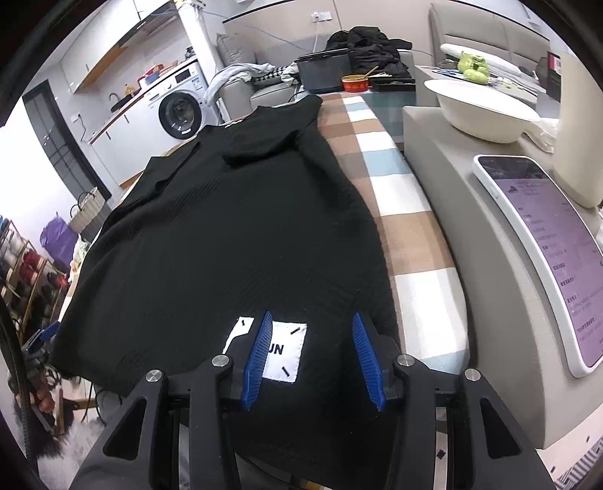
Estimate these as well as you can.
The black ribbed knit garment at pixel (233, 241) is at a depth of 24 cm.
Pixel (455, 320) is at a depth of 14 cm.
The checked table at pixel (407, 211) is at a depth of 22 cm.
